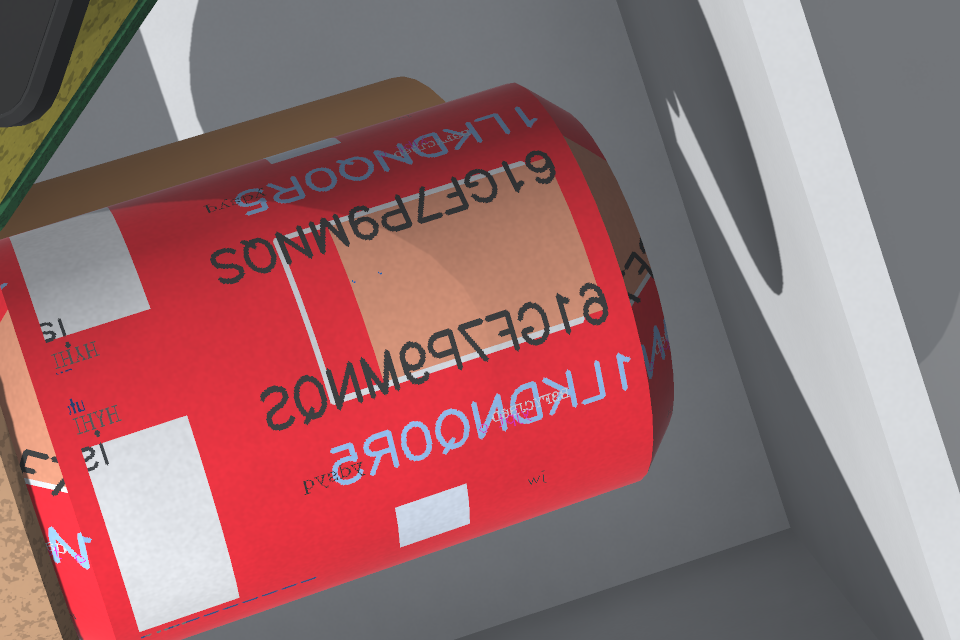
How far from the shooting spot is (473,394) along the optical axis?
0.33 metres

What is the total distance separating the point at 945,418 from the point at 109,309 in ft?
0.87

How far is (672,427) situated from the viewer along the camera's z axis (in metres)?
0.53

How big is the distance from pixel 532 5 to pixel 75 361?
22.8 cm

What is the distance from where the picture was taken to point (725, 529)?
53.2 cm

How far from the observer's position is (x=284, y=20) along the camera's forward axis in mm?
523

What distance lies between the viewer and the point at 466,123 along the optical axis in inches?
13.48

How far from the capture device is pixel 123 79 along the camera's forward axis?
0.52 metres

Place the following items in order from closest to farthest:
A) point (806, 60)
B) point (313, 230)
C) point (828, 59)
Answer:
1. point (806, 60)
2. point (313, 230)
3. point (828, 59)

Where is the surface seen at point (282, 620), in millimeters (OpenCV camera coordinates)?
(-45, 69, 534)

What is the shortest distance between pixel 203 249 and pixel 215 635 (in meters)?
0.22

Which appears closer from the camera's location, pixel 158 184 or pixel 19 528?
pixel 19 528

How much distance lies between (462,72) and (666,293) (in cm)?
6.8

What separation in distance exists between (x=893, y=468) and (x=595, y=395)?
4.4 centimetres

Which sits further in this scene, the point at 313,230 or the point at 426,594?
the point at 426,594

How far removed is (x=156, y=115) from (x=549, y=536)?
5.12 inches

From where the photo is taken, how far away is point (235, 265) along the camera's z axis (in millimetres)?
325

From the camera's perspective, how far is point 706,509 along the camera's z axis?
1.745ft

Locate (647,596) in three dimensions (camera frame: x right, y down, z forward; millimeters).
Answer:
(37, 60, 511)

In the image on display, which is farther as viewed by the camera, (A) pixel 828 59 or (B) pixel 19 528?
(A) pixel 828 59

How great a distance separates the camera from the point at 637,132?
52.5 centimetres

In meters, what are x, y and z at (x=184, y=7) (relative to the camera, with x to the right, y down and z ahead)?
(-0.066, -0.070, 0.523)

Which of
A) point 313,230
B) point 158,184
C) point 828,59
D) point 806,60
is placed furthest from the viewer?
point 828,59
